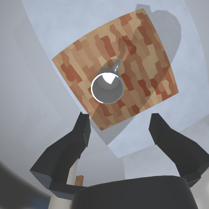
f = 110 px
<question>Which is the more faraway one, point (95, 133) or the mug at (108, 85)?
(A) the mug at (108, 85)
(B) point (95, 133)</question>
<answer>B</answer>
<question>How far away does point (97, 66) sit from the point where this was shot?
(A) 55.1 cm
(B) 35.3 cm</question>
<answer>B</answer>
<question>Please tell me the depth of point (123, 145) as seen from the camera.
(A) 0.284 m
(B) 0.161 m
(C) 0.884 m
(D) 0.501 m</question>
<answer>D</answer>
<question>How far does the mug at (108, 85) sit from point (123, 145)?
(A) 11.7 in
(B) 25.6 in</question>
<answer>A</answer>
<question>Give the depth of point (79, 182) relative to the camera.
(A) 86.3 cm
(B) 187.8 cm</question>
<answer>B</answer>
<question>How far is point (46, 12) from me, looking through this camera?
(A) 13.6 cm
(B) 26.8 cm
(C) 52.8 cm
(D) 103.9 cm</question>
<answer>B</answer>
